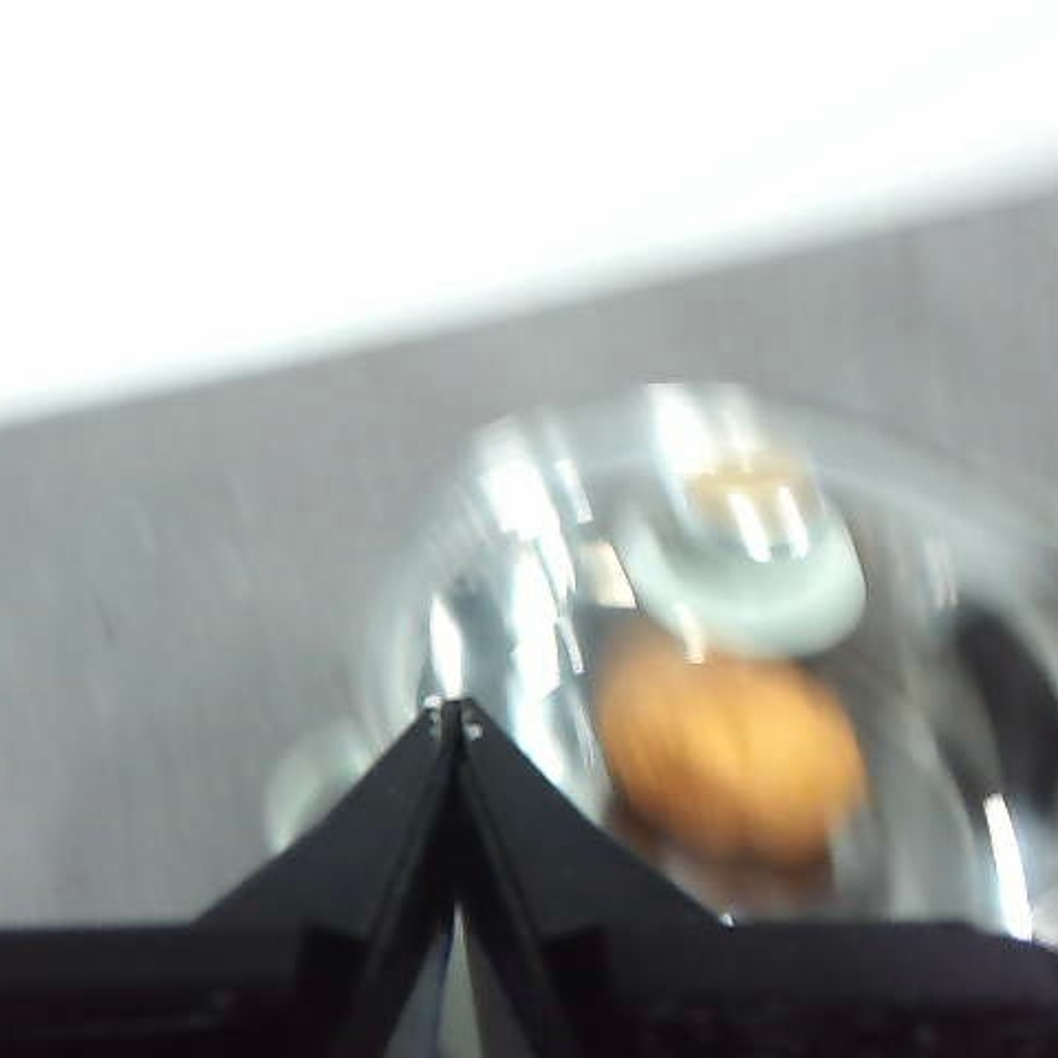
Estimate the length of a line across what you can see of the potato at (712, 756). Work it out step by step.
Physical span ≈ 9.9 cm
Opposite edges: (596, 730), (865, 791)
Span in pixels = √((865 - 596)² + (791 - 730)²) = 276 px
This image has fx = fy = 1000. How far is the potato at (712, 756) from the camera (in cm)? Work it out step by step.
Depth = focal length × physical span / span in pixels = 1000 × 9.9 / 276 = 35.9 cm
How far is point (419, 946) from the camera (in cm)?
9.7
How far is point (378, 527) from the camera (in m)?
0.597
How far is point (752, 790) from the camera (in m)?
0.357
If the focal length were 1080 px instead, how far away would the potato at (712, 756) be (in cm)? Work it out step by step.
Depth = focal length × physical span / span in pixels = 1080 × 9.9 / 276 = 38.7 cm
